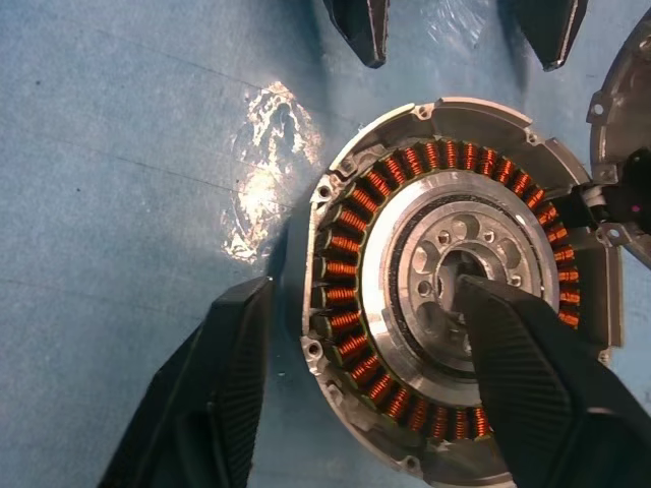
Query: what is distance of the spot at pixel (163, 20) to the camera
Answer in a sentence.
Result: Relative to the camera, the spot at pixel (163, 20) sits at a depth of 11.3 cm.
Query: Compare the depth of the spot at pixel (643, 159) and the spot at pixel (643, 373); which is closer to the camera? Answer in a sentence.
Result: Of the spot at pixel (643, 159) and the spot at pixel (643, 373), the camera is closer to the spot at pixel (643, 159).
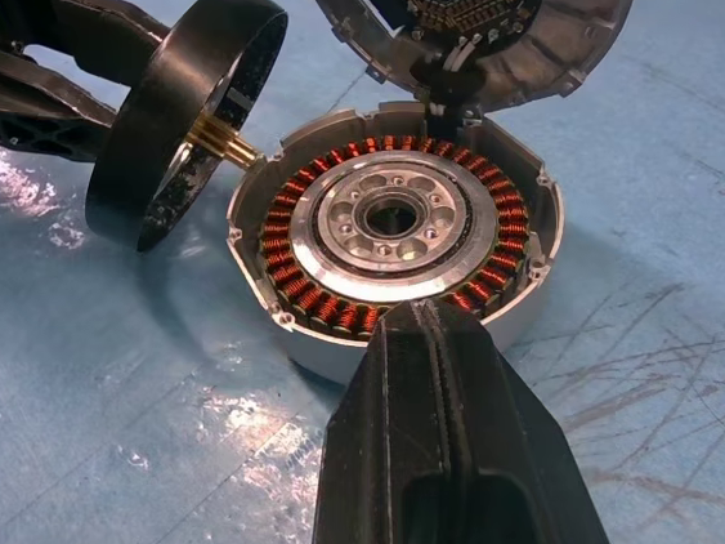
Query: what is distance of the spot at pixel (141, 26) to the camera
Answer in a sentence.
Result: Relative to the camera, the spot at pixel (141, 26) sits at a depth of 16.1 cm.
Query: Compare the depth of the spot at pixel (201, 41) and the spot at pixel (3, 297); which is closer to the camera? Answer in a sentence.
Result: Of the spot at pixel (201, 41) and the spot at pixel (3, 297), the camera is closer to the spot at pixel (201, 41).
